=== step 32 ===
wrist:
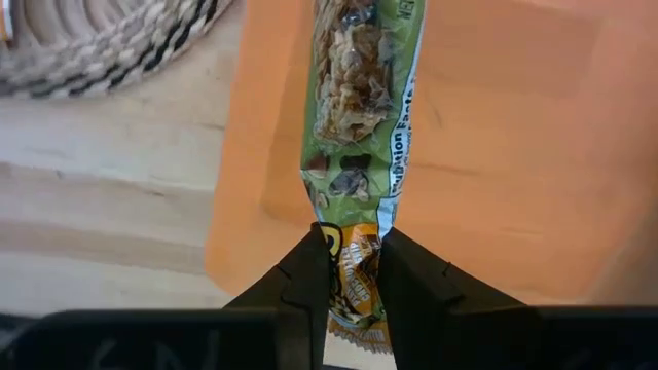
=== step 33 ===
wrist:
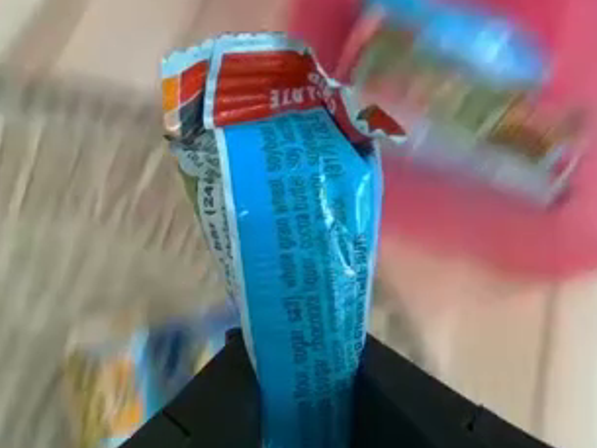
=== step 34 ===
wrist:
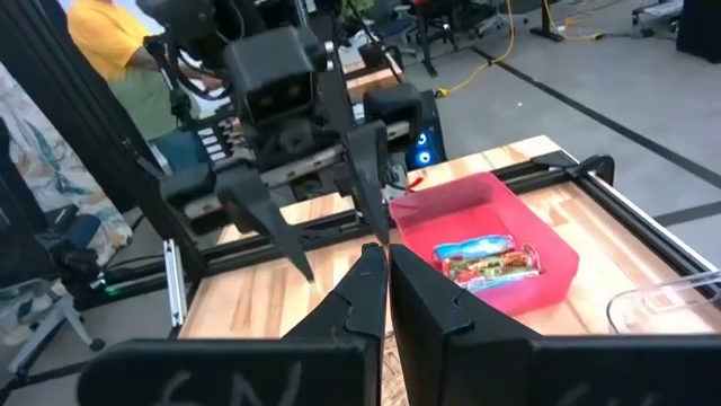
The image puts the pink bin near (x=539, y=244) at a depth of 0.505 m.
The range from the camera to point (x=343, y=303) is 0.069 m.
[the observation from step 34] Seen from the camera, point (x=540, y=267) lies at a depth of 0.490 m.
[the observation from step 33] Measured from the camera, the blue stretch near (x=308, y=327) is 0.087 m away.
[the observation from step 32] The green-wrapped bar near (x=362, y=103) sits 0.080 m from the camera.
